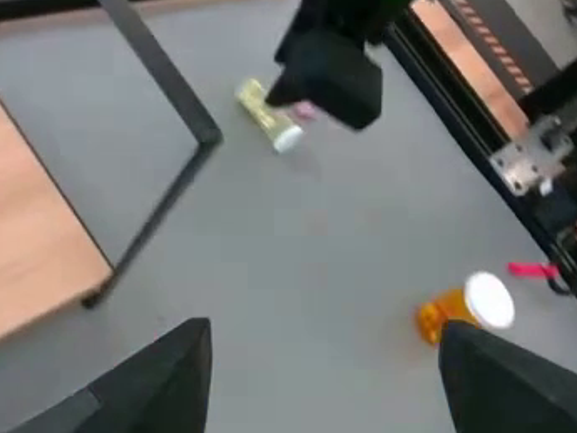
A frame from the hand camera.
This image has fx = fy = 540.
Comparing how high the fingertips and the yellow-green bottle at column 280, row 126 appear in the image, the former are lower.
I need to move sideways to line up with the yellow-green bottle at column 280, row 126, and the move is 1 cm to the left.
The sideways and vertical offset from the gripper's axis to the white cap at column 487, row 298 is 15 cm to the right and 12 cm down.
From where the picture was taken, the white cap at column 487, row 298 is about 41 cm away.
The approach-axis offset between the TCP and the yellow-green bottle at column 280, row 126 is 37 cm.
